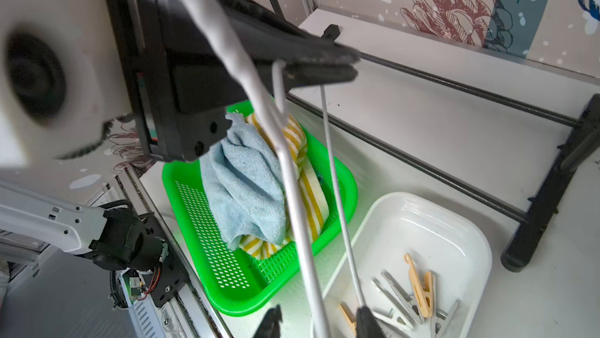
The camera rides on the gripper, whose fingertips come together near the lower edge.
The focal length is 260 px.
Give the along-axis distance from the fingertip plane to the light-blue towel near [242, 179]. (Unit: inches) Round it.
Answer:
Something like 12 in.
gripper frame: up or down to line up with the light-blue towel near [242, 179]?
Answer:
Move down.
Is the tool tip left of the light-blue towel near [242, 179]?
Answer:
Nope
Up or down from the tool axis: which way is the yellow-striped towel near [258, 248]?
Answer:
Move down.
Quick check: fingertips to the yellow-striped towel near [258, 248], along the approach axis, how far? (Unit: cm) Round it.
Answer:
Roughly 28 cm ahead of the tips.
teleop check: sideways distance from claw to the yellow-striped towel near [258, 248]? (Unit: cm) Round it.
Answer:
It comes to 10 cm to the left.
